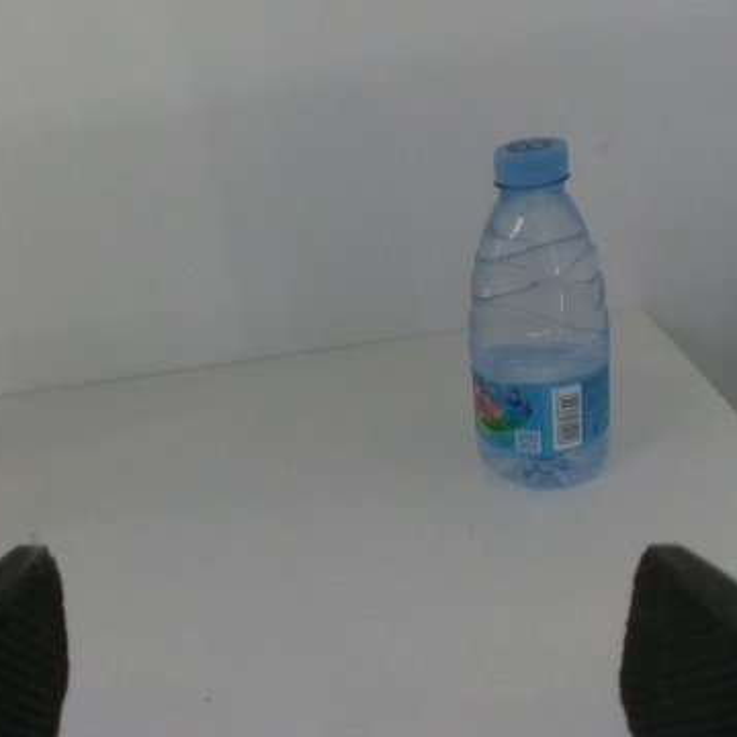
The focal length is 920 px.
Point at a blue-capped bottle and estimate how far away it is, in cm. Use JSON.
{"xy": [539, 326], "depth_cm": 41.3}
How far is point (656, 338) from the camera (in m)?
0.589
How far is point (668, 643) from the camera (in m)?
0.106
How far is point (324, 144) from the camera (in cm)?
58.3
